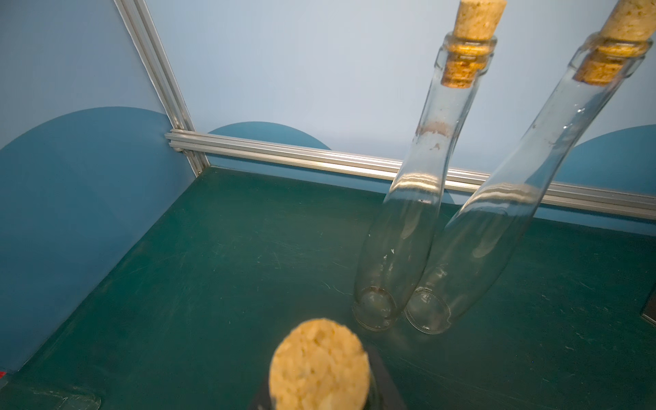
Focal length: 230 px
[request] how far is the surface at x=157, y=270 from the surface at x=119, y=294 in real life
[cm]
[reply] Approximately 6.0 centimeters.
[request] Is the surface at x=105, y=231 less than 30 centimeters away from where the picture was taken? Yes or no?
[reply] No.
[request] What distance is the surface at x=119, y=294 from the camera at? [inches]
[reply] Approximately 14.7 inches.
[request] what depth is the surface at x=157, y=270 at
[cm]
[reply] Approximately 40.0 centimeters.
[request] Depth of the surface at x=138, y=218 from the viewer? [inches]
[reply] Approximately 19.3 inches.
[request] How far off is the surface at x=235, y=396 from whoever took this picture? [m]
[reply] Approximately 0.288 meters.
